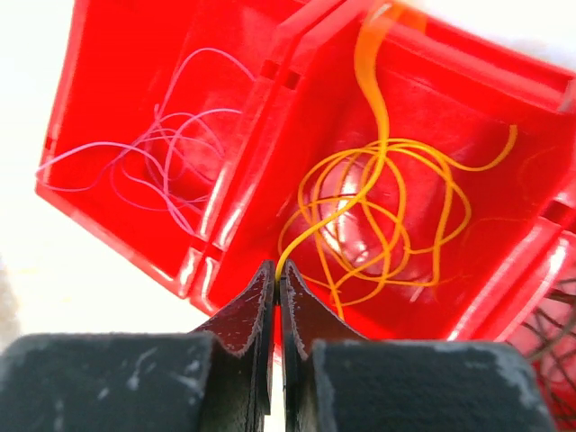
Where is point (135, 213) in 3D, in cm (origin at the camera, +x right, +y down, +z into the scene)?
(-9.7, -0.3, 22.5)

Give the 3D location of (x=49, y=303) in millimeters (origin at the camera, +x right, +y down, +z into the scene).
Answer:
(-236, 84, 344)

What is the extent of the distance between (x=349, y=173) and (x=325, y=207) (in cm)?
2.7

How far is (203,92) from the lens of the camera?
0.245 m

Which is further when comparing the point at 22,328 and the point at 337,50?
the point at 22,328

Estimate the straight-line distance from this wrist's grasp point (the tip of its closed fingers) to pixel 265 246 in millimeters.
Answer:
75

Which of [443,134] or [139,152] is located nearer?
[443,134]

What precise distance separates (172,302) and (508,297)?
243mm

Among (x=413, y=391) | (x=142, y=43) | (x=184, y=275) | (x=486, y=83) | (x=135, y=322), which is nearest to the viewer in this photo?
(x=413, y=391)

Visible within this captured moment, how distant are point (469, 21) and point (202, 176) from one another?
18.9cm

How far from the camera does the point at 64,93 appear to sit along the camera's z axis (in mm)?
191

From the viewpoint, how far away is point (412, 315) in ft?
0.717

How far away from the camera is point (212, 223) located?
17.0 centimetres

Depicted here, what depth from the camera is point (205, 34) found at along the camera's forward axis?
236 millimetres

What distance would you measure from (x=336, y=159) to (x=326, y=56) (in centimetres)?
7.9

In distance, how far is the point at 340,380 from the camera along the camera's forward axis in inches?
1.23

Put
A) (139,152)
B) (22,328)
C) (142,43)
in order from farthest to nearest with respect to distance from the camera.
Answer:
(22,328)
(139,152)
(142,43)

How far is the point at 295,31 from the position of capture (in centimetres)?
14.3

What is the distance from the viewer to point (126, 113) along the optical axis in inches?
9.06

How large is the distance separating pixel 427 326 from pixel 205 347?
0.175 m

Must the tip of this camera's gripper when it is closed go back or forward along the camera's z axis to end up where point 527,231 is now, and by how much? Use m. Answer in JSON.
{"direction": "back", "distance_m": 0.021}

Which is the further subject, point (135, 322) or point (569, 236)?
point (135, 322)

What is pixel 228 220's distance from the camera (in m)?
0.169

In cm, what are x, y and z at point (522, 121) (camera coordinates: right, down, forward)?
(11.3, -4.7, 16.8)

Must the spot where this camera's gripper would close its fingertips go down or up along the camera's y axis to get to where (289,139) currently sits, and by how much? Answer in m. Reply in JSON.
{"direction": "up", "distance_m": 0.057}

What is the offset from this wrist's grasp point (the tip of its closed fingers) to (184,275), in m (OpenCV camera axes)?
(-0.049, 0.009, 0.033)

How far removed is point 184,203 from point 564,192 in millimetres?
216
